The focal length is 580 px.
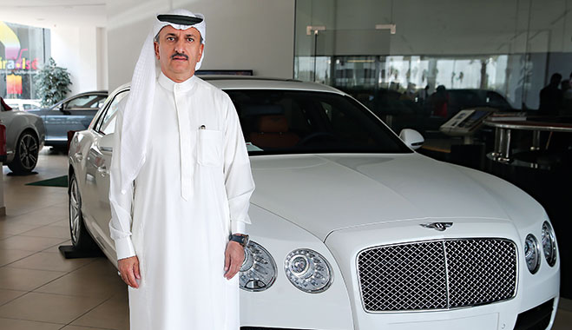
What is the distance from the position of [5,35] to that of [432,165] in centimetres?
2125

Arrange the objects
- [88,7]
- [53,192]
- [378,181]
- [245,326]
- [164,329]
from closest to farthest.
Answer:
[164,329] → [245,326] → [378,181] → [53,192] → [88,7]

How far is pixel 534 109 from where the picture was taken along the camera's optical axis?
25.3 feet

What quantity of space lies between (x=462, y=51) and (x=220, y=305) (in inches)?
270

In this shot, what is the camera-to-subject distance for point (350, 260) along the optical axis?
87.1 inches

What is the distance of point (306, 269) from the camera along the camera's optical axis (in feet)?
7.37

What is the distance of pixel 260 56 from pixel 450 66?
3049 mm

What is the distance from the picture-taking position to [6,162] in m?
9.23

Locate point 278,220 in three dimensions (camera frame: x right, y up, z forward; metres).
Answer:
(-0.03, -0.23, 2.40)

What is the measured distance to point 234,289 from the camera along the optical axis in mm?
2062

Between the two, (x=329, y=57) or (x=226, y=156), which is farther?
(x=329, y=57)

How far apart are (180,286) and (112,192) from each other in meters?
0.39

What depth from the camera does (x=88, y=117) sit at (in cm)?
1172

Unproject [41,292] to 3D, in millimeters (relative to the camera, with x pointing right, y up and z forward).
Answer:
(-1677, -871, 3963)

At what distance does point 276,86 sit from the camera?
147 inches

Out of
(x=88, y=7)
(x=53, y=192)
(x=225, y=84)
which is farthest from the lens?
(x=88, y=7)

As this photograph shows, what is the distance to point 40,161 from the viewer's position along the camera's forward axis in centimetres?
1136

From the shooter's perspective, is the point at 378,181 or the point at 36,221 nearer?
the point at 378,181

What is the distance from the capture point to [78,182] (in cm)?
431

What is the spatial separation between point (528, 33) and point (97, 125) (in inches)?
232

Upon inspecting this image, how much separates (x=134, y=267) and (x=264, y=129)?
5.60 feet

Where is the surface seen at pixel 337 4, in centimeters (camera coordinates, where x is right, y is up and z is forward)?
(78, 243, 879)
